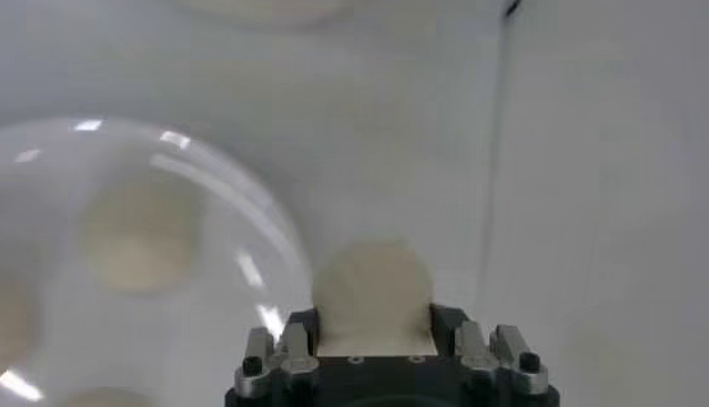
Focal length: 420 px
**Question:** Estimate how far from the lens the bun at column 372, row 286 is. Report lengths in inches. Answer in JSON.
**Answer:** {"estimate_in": 8.5}

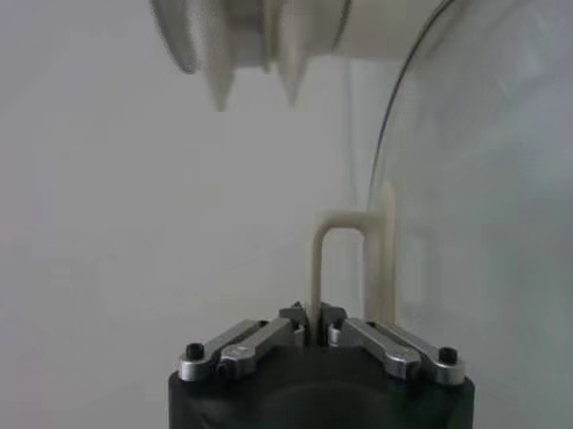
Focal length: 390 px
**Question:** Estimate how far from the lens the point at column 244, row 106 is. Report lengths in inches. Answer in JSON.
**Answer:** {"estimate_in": 24.4}

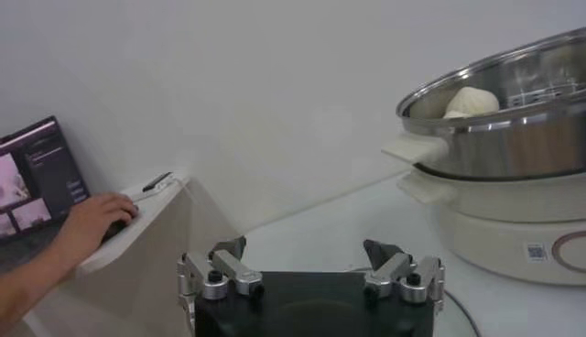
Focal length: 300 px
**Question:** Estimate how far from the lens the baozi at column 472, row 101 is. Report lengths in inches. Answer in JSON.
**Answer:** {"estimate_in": 17.7}

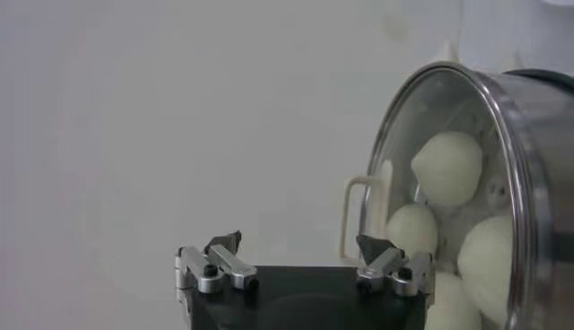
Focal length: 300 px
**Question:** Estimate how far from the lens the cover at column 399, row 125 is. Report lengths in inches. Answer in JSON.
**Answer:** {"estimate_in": 14.2}

